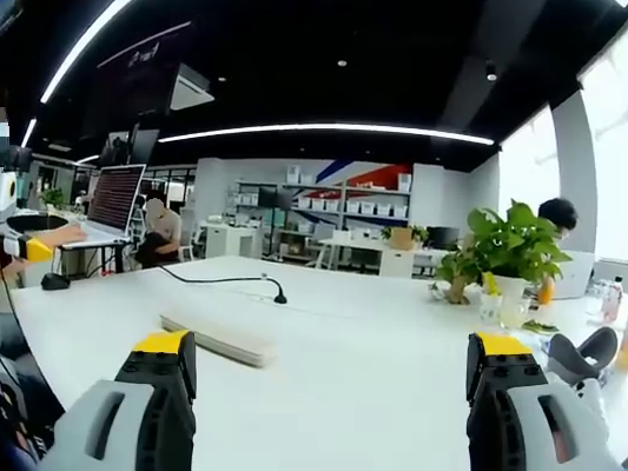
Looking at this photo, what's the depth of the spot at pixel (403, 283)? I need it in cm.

103.7

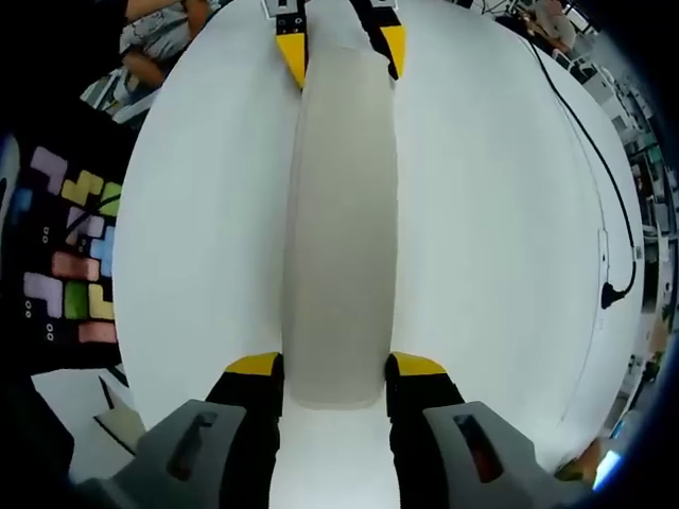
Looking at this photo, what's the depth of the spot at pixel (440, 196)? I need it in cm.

14.4

